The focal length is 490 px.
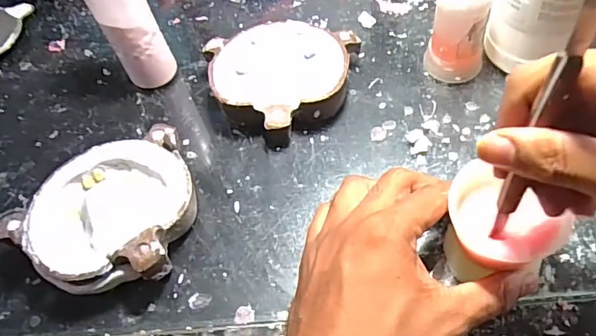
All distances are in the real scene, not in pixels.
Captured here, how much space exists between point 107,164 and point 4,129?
121mm

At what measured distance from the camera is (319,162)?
34.1 cm

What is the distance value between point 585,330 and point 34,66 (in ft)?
1.479

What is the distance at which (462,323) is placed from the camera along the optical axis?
0.753 feet

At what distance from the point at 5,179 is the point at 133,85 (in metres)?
0.113

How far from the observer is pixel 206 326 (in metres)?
0.290

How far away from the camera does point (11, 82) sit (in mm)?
425

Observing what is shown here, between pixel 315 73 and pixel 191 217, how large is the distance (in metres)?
0.130

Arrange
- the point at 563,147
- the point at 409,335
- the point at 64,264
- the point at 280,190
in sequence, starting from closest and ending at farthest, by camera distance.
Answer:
1. the point at 563,147
2. the point at 409,335
3. the point at 64,264
4. the point at 280,190

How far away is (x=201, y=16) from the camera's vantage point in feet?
1.465

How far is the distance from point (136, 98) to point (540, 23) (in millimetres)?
301

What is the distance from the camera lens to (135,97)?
1.303 feet

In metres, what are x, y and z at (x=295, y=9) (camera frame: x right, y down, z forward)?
(-0.002, -0.140, 0.437)

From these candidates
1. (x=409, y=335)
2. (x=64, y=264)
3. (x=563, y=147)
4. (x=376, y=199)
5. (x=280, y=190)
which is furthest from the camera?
(x=280, y=190)

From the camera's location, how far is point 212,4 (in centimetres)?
45.7

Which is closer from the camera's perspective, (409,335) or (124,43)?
(409,335)

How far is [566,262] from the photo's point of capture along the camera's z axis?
0.900ft

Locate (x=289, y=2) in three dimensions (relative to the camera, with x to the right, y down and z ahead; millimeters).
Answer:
(-7, -148, 443)

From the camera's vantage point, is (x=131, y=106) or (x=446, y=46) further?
(x=131, y=106)

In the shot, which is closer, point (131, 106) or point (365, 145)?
point (365, 145)

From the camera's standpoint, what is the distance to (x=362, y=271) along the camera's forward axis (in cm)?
22.9

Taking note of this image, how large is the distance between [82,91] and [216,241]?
18.3 centimetres

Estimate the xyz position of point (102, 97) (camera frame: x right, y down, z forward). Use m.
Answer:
(-0.153, -0.056, 0.402)
